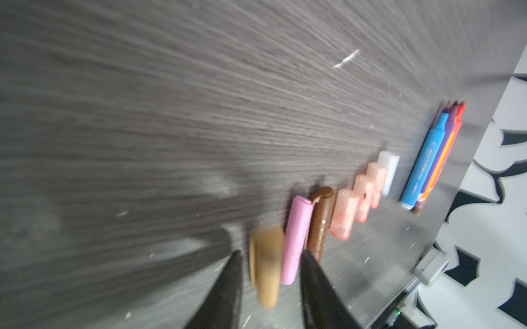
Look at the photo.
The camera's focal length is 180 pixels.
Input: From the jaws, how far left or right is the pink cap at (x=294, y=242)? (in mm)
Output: Right 16 millimeters.
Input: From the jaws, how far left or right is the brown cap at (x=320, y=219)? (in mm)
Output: Right 35 millimeters.
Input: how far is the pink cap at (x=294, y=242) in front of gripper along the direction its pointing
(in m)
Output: About 0.018 meters.
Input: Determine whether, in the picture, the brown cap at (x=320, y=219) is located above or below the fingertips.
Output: Above.
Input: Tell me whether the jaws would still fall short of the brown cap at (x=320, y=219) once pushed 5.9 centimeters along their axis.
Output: Nope.
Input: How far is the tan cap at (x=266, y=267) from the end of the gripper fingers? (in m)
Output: About 0.008 meters.
